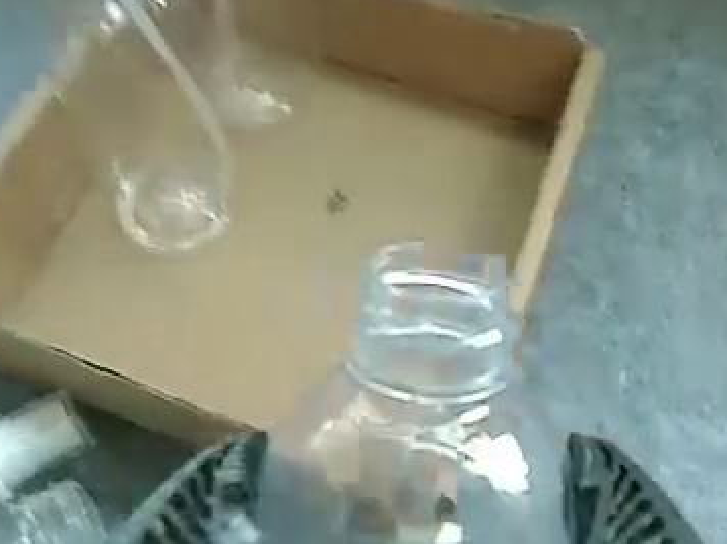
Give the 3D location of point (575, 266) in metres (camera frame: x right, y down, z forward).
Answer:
(0.069, -0.002, 0.292)

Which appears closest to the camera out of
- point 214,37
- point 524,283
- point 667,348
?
point 524,283

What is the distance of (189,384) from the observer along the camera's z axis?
27.1 centimetres

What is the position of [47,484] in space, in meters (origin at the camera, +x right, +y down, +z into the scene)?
(-0.085, 0.058, 0.257)

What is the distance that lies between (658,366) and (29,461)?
0.180 m

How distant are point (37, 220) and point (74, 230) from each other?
13mm

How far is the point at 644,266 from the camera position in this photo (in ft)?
0.957

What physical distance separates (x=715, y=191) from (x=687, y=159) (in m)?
0.016

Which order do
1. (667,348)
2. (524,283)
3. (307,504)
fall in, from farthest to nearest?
(667,348)
(524,283)
(307,504)

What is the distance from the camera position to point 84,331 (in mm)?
282

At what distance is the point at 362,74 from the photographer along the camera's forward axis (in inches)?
13.20

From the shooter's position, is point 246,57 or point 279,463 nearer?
point 279,463

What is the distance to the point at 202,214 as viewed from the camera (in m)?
0.304

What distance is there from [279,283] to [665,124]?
0.150m

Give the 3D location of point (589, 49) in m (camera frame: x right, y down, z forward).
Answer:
(0.071, -0.070, 0.285)

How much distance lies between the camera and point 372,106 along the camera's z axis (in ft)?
1.073

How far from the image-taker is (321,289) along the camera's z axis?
288 mm

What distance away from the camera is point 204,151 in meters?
0.317

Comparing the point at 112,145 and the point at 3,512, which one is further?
the point at 112,145

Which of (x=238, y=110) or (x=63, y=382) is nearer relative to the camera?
(x=63, y=382)

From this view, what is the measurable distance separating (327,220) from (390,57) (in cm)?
6.5

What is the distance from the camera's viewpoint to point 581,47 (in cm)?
28.6
